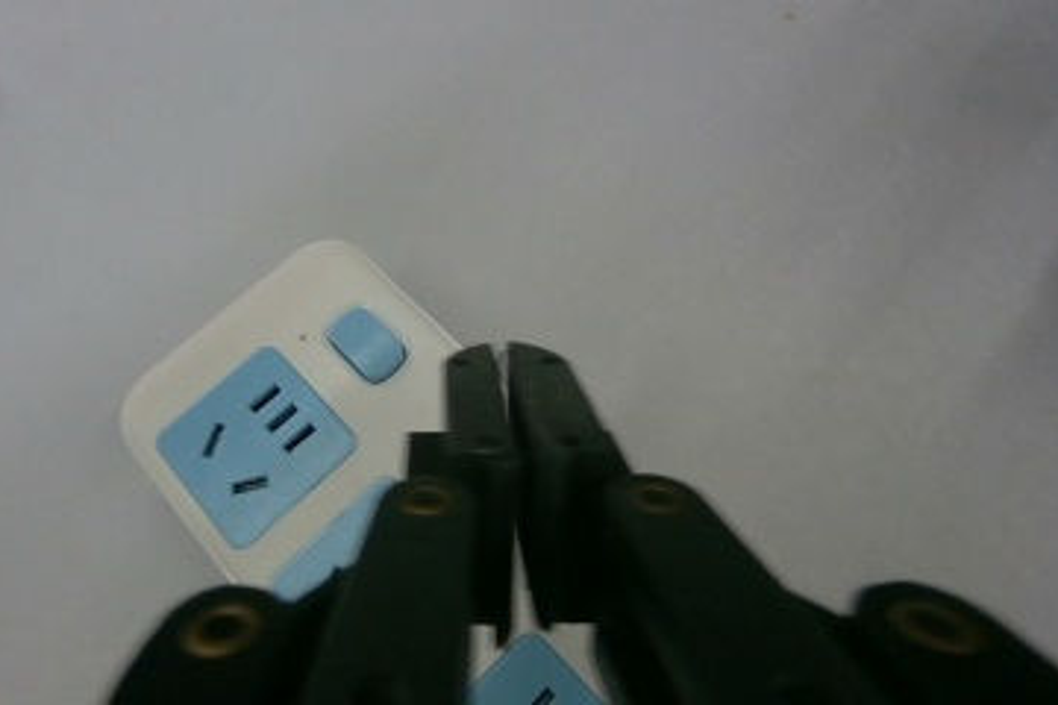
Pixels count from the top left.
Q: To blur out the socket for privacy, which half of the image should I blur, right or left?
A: Left
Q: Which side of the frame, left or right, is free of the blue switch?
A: Right
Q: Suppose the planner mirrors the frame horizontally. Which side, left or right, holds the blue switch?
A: Right
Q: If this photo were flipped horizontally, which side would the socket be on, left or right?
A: Right
